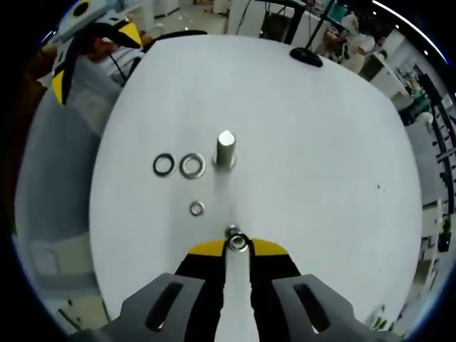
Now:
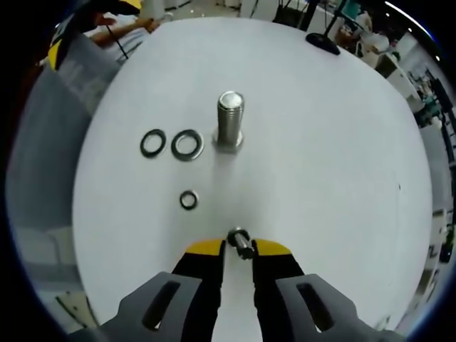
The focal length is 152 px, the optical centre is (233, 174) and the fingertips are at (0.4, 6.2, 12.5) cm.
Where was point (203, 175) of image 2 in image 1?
[206, 189]
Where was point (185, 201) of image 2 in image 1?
[194, 210]
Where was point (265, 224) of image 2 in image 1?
[258, 225]
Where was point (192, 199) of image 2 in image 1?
[199, 208]
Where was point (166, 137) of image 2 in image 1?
[174, 160]
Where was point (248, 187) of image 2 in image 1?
[242, 197]
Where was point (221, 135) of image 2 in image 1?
[219, 160]
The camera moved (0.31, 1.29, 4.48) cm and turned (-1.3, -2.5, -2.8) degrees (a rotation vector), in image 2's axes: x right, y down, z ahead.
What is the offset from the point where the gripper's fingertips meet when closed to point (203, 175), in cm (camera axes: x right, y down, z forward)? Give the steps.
Same point in image 1: (206, 189)
Lens distortion: small
With the camera's turn undone = (206, 189) rotated by (1.3, 2.5, 2.8) degrees = (212, 184)
Shift in x = 212 - 203 = 9 px, too small to triangulate
Depth by eye: about 14.7 cm
Right of the camera = (x - centre x) * depth / focal length = (203 - 233) * 14.7 / 152 = -2.9 cm
Down from the camera = (y - centre y) * depth / focal length = (175 - 174) * 14.7 / 152 = 0.1 cm
From the fingertips = (right, down, depth) - fingertips = (-2.9, 0.1, 14.7) - (0.4, 6.2, 12.5) = (-3.3, -6.1, 2.2) cm
Between the fingers? no
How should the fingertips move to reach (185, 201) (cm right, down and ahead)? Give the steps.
Same point in image 1: (194, 210)
Lens distortion: small
With the camera's turn undone = (194, 210) rotated by (1.3, 2.5, 2.8) degrees = (200, 204)
Shift in x = 200 - 185 = 15 px
Pixels from centre = 200 - 233 = -33 px
Depth = (focal length * move right - pixels from centre * move ahead) / shift = (152 * 0.31 - (-33) * 4.48) / 15 = (47.12 - (-147.84)) / 15 = 194.96 / 15 = 13.0 cm
Right of the camera: about -4.3 cm
Down from the camera: about 2.5 cm
From the fingertips = (right, down, depth) - fingertips = (-4.3, 2.5, 13.0) - (0.4, 6.2, 12.5) = (-4.7, -3.7, 0.5) cm
Between the fingers? no
